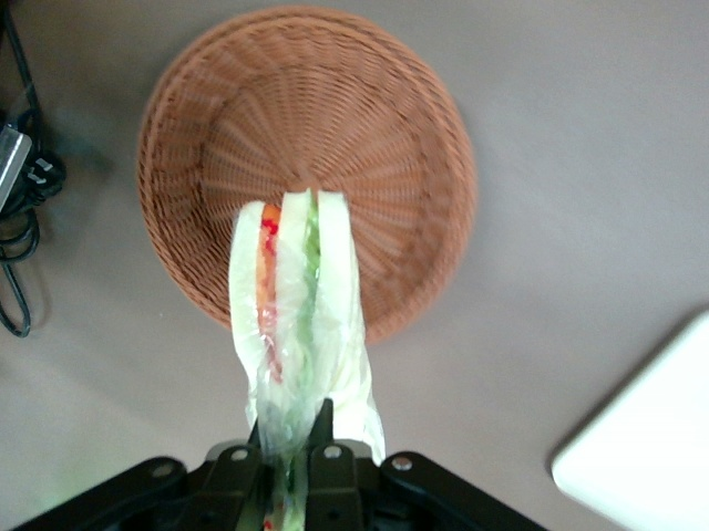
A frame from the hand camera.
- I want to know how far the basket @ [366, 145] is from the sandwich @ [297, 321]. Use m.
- 0.255 meters.
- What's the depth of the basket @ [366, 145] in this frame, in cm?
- 38.1 centimeters.
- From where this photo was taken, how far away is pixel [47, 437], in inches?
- 22.4 inches.
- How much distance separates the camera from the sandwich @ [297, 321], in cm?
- 16.4 centimeters.
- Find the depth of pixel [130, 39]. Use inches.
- 15.4 inches.
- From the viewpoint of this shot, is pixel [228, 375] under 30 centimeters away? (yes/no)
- No.
